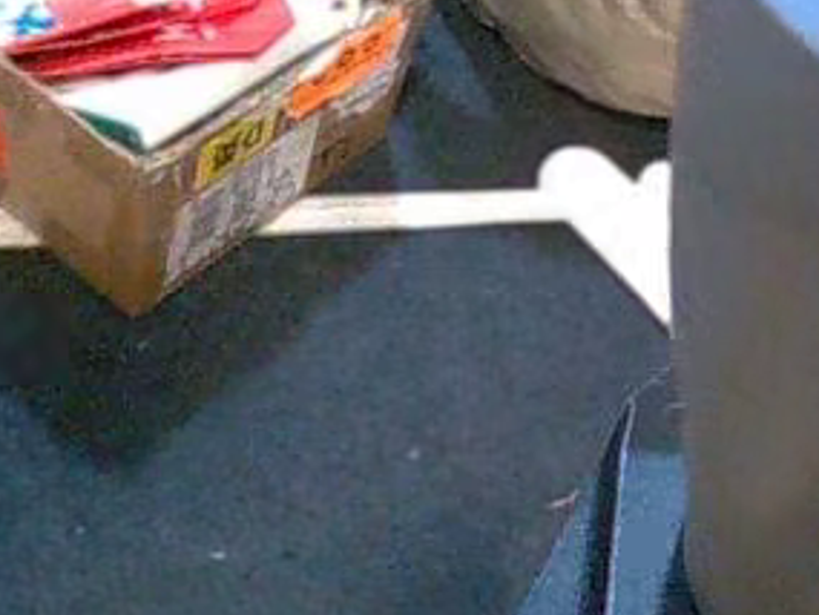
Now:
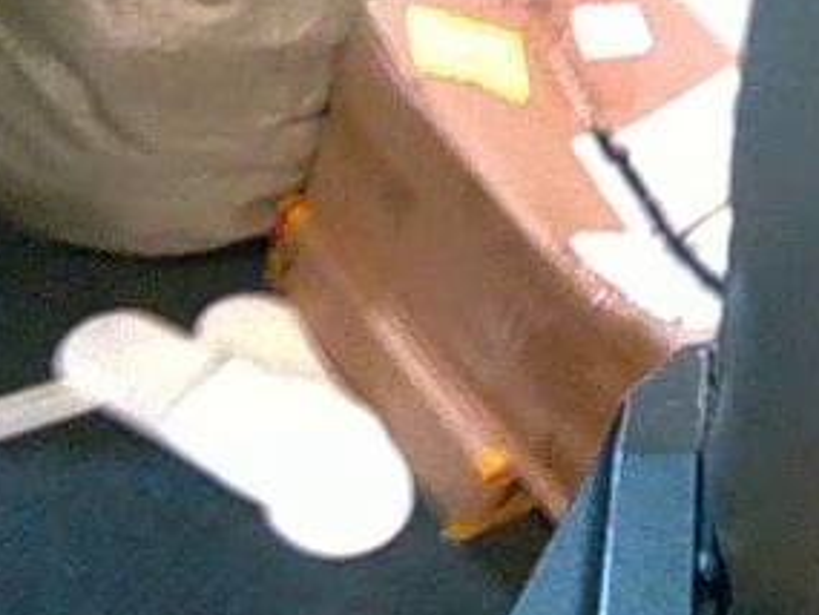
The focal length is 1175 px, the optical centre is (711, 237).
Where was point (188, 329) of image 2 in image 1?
[634, 176]
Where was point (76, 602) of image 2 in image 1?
[536, 361]
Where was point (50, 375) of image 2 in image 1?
[534, 183]
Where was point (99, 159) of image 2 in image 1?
[620, 24]
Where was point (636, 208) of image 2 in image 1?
out of view
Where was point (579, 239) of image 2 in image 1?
out of view
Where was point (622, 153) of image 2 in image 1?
out of view
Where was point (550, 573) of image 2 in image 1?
on the gripper
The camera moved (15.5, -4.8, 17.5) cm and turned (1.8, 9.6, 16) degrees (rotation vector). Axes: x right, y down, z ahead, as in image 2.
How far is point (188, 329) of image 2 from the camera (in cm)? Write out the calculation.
Match in image 1: (634, 176)
Lens distortion: small
With the camera's turn undone = (634, 176) rotated by (-1.8, -9.6, -16) degrees = (426, 263)
Shift in x = 426 - 188 = 238 px
Pixels from centre = 426 - 711 = -285 px
Depth = (focal length * move right - pixels from centre * move ahead) / shift = (1175 * 15.5 - (-285) * 17.5) / 238 = (18212.5 - (-4987.5)) / 238 = 23200 / 238 = 97.5 cm
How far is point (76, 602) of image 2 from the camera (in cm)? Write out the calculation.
Match in image 1: (536, 361)
Lens distortion: small
With the camera's turn undone = (536, 361) rotated by (-1.8, -9.6, -16) degrees = (378, 477)
Shift in x = 378 - 76 = 302 px
Pixels from centre = 378 - 711 = -333 px
Depth = (focal length * move right - pixels from centre * move ahead) / shift = (1175 * 15.5 - (-333) * 17.5) / 302 = (18212.5 - (-5827.5)) / 302 = 24040 / 302 = 79.6 cm
